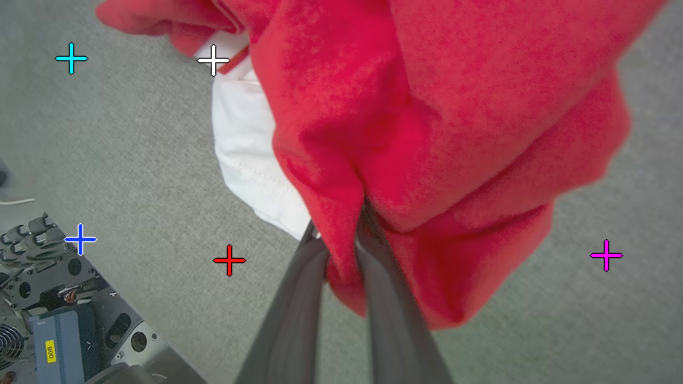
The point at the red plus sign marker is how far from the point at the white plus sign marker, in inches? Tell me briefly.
Estimated: 3.6 inches.

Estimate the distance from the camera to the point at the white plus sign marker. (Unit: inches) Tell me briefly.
Around 4.3 inches.

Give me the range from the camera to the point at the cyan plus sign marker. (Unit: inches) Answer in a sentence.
I'd estimate 5.8 inches.

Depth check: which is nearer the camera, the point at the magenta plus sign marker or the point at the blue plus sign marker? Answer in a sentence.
The point at the magenta plus sign marker is closest.

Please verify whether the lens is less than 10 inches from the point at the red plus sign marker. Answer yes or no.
yes

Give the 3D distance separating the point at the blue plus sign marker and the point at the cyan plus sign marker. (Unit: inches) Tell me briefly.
Estimated: 4.3 inches.

